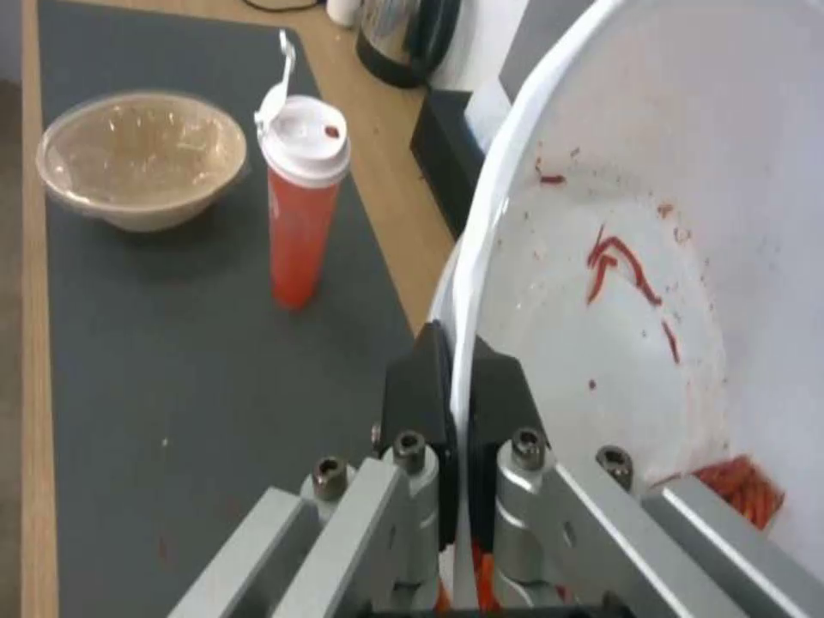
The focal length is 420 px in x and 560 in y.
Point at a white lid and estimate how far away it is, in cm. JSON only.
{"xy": [305, 144], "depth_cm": 40.1}
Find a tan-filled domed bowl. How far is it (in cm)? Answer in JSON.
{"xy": [138, 161], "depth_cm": 52.4}
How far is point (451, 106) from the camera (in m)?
0.726
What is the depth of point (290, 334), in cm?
52.5
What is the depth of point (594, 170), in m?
0.176
